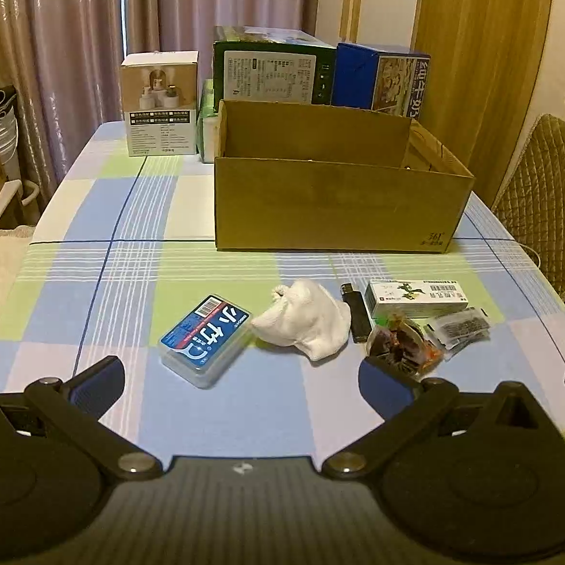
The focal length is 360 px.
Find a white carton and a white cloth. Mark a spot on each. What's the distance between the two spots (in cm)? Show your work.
White carton: pixel (160, 103), depth ≈ 57.6 cm
White cloth: pixel (308, 320), depth ≈ 32.8 cm
Gap in the image plane ≈ 39.9 cm
Depth gap = 57.6 - 32.8 = 24.8 cm
Total distance = √(gap in the image plane² + depth gap²) = √(39.9² + 24.8²) = 47.0 cm
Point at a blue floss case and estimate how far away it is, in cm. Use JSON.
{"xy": [206, 339], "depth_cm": 31.9}
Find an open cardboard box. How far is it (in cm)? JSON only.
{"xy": [336, 206], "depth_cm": 41.7}
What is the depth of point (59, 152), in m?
1.552
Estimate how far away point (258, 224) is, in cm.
43.4
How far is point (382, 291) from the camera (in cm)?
38.2
